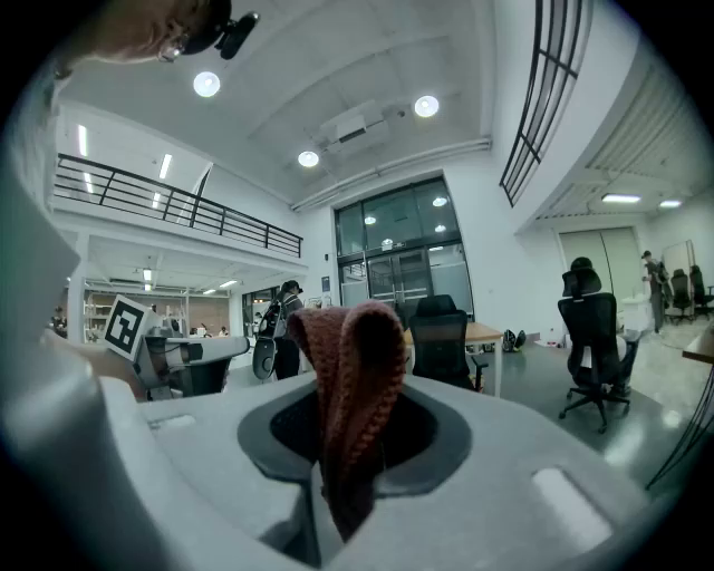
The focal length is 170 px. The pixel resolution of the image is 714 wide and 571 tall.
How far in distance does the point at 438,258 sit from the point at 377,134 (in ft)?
10.951

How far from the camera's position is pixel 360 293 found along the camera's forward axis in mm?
4636

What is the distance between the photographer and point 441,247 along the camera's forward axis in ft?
12.449

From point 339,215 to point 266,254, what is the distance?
8.564 feet

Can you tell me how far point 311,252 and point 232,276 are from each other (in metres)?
2.605

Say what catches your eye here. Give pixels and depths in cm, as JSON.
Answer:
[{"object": "chair", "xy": [442, 339], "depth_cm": 132.7}]

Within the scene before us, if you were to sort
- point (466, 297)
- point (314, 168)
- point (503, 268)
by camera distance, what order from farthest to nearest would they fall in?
point (314, 168), point (466, 297), point (503, 268)

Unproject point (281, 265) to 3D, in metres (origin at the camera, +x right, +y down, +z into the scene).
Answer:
(-2.073, -0.594, 4.313)

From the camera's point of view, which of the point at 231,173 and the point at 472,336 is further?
the point at 231,173

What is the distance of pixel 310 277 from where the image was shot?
505.9 centimetres

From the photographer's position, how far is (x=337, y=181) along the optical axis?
174.27 inches

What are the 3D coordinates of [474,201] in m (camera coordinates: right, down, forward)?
(2.667, -1.998, 3.199)

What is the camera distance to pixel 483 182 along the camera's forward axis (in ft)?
10.073

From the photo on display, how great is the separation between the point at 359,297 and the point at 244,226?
11.576ft

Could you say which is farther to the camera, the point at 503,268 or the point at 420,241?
the point at 420,241

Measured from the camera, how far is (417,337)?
1.428 meters

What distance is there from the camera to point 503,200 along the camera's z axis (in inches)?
113.09

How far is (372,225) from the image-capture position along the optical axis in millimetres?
4653
